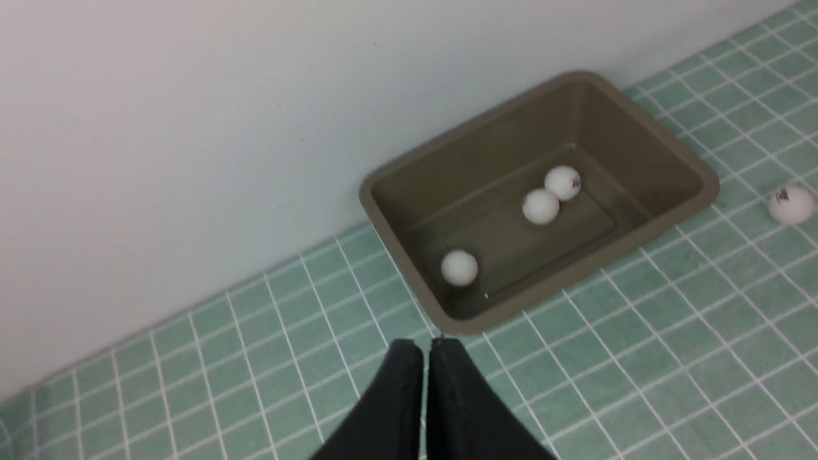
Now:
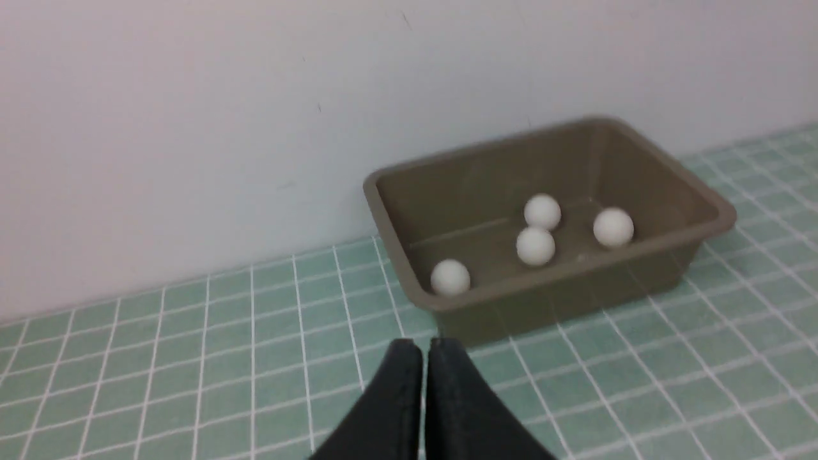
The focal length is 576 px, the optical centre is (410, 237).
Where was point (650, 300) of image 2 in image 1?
[642, 251]
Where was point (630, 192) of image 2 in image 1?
[612, 143]
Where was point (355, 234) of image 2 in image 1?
[356, 220]
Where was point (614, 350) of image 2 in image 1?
[615, 307]
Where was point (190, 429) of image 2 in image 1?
out of view
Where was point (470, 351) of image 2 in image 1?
[488, 333]
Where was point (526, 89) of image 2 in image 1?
[500, 59]
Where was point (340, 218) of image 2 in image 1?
[343, 213]
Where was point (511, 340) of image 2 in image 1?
[524, 313]
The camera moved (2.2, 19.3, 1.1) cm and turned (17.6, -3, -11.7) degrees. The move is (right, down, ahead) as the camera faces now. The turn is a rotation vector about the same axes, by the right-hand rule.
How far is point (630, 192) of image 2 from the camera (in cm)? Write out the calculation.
Same point in image 1: (612, 143)
Lens distortion: small
Without the rotation = (612, 143) rotated by (-17.6, 3, 11.7) degrees = (645, 368)
Parallax in y = 368 - 192 = 176 px
Pixels from centre = 368 - 237 = 131 px
Depth = (focal length * move down - pixels from centre * move ahead) / parallax = (576 * 19.3 - 131 * 1.1) / 176 = (11116.8 - 144.1) / 176 = 10972.7 / 176 = 62.3 cm
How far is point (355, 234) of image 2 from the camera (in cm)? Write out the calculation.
Same point in image 1: (356, 220)
Lens distortion: small
Without the rotation = (356, 220) rotated by (-17.6, 3, 11.7) degrees = (371, 392)
Parallax in y = 392 - 234 = 158 px
Pixels from centre = 392 - 237 = 155 px
Depth = (focal length * move down - pixels from centre * move ahead) / parallax = (576 * 19.3 - 155 * 1.1) / 158 = (11116.8 - 170.5) / 158 = 10946.3 / 158 = 69.3 cm
